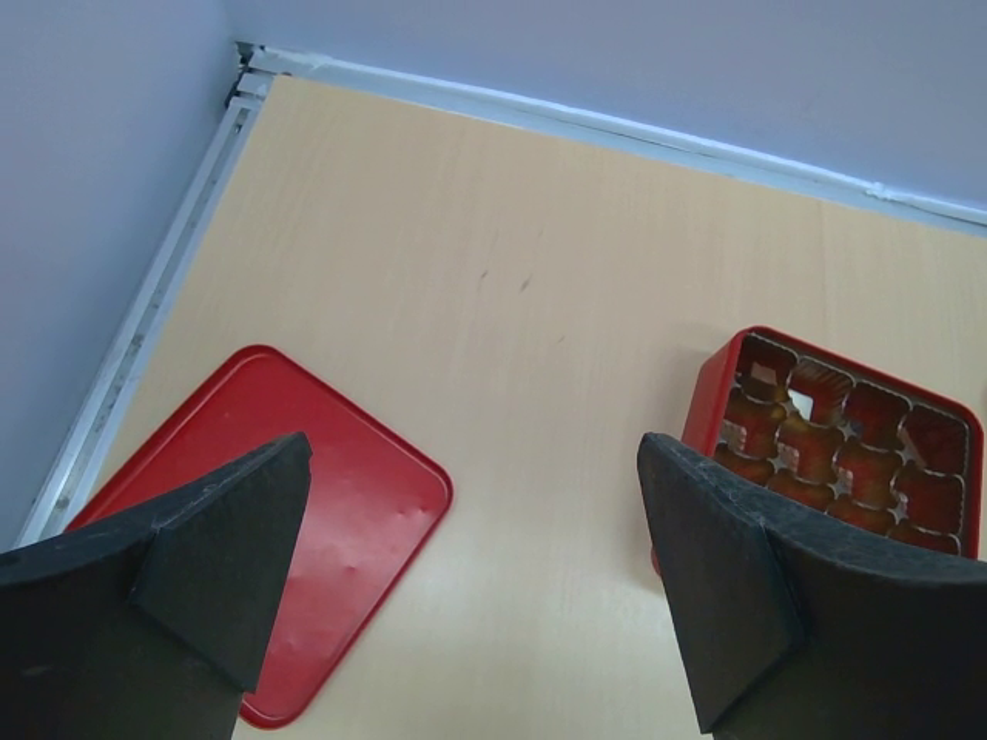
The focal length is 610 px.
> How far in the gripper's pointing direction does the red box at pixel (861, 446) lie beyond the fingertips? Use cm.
14.8 centimetres
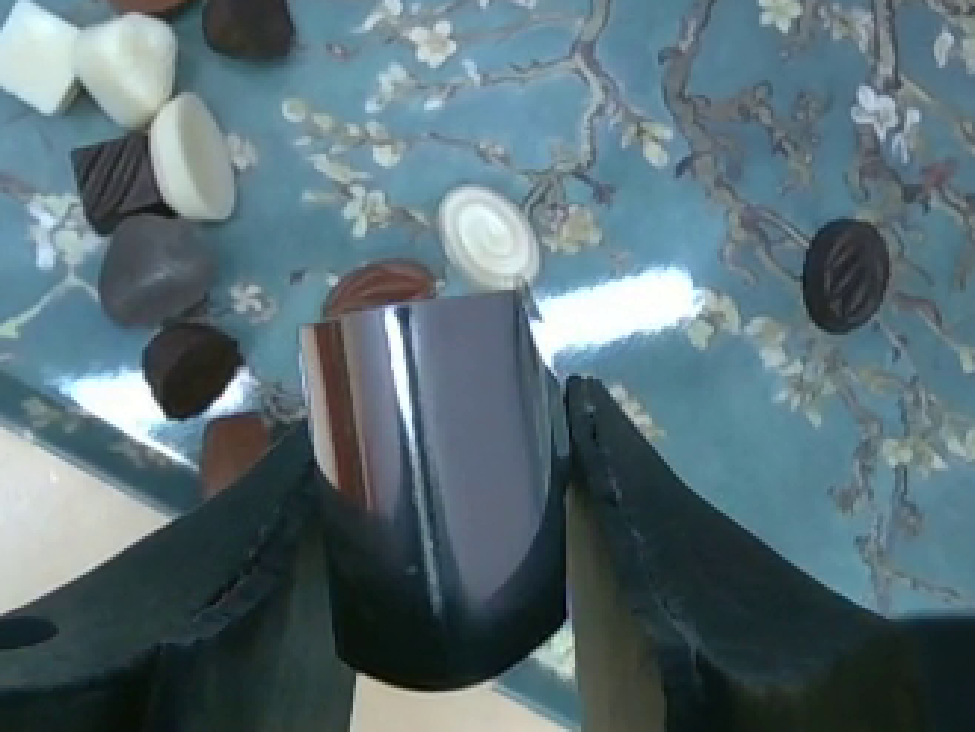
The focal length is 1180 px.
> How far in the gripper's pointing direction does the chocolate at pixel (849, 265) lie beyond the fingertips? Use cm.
14.9 centimetres
